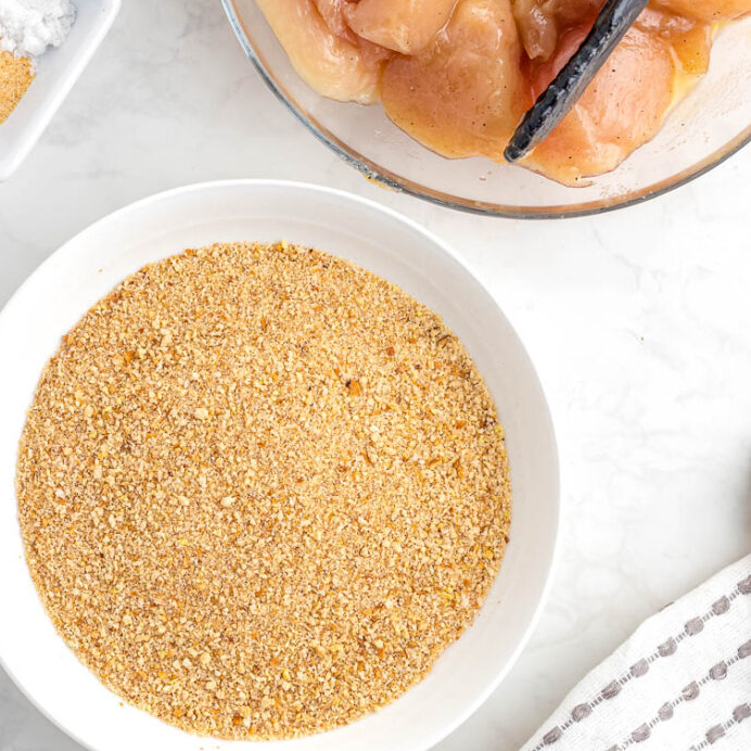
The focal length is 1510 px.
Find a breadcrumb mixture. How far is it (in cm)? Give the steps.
Location: (261, 489)
Opposite edges: (183, 253), (340, 723)
Apparent span = sqrt((340 - 183)^2 + (723 - 253)^2) = 496 px
True span: about 17.7 cm
Distance = focal length * true span / apparent span = 1510 * 17.7 / 496 = 53.9 cm
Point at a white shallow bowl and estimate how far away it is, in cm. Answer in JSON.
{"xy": [0, 526], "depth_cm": 54.6}
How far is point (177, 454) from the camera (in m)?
0.534
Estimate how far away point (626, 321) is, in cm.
56.5
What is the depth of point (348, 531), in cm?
53.6
